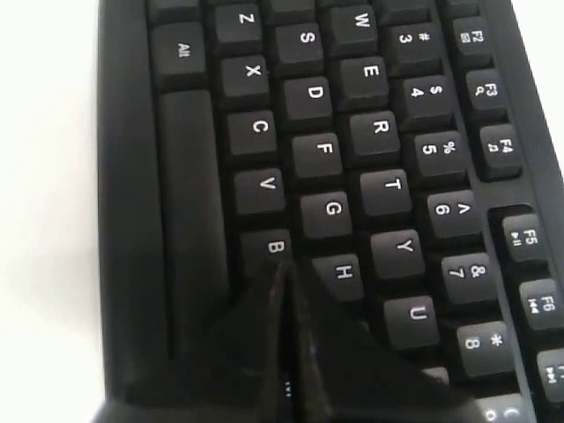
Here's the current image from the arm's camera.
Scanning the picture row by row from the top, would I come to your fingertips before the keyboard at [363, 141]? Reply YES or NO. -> NO
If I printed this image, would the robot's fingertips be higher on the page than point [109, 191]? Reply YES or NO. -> NO
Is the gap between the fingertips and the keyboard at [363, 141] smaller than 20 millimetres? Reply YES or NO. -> NO
